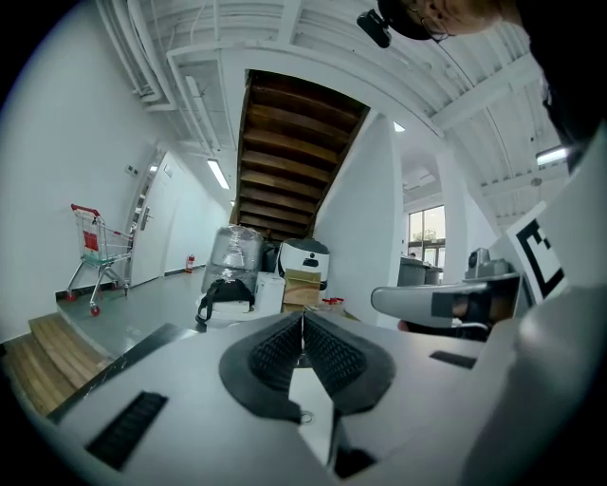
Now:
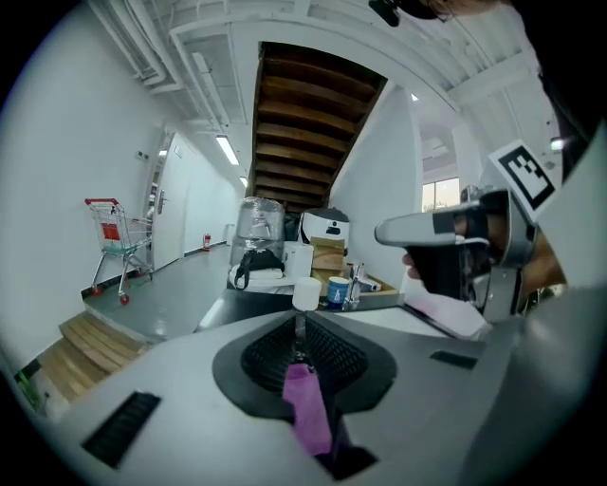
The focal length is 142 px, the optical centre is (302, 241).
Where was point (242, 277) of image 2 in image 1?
[205, 308]
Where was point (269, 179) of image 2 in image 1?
[254, 206]
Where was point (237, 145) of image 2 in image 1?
[228, 170]
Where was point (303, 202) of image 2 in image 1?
[287, 231]
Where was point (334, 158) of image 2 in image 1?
[317, 187]
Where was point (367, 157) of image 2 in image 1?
[349, 187]
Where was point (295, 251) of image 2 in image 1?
[264, 283]
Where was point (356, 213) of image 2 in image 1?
[336, 244]
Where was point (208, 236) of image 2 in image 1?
[191, 258]
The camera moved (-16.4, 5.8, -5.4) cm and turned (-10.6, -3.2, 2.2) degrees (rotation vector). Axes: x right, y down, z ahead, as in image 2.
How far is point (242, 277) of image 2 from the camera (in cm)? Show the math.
In image 1: (205, 308)
Lens distortion: too large to triangulate
Depth by eye: about 99.7 cm
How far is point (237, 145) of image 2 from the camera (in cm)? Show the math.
In image 1: (228, 170)
Lens distortion: too large to triangulate
Depth by eye: about 269.5 cm
